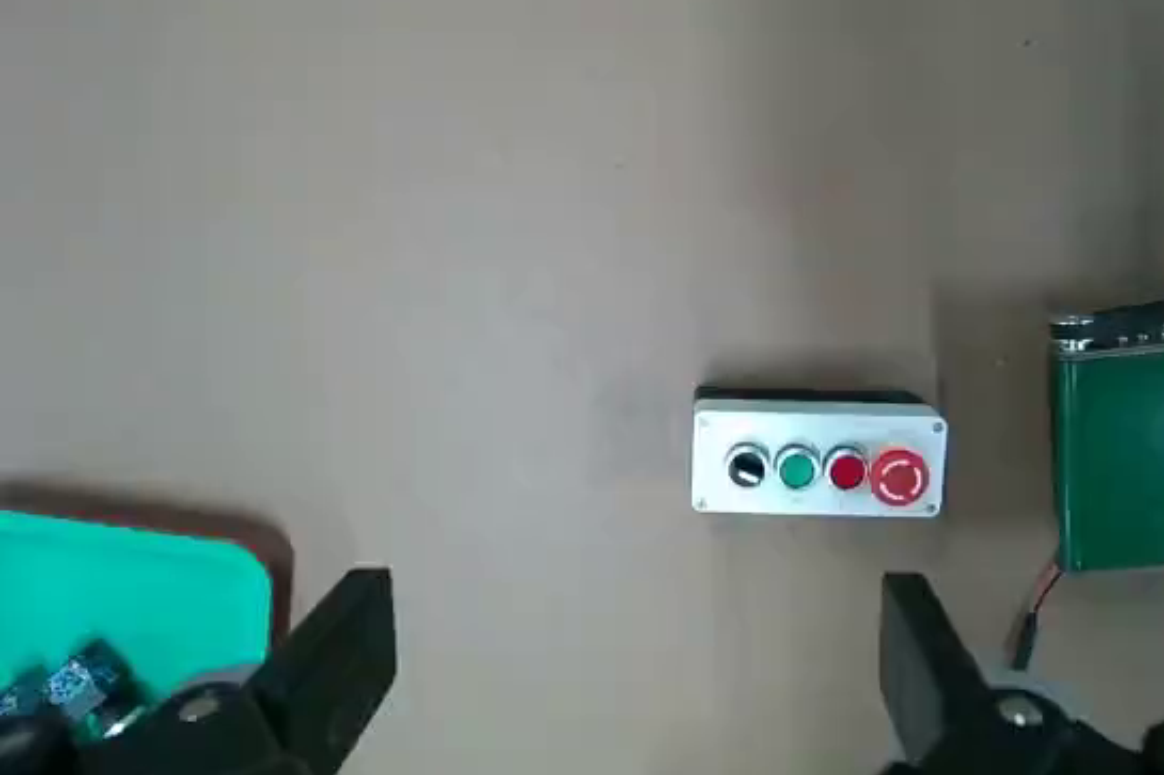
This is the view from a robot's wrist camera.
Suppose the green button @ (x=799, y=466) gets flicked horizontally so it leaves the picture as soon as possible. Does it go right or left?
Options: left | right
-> right
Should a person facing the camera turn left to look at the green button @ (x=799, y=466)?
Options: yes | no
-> yes
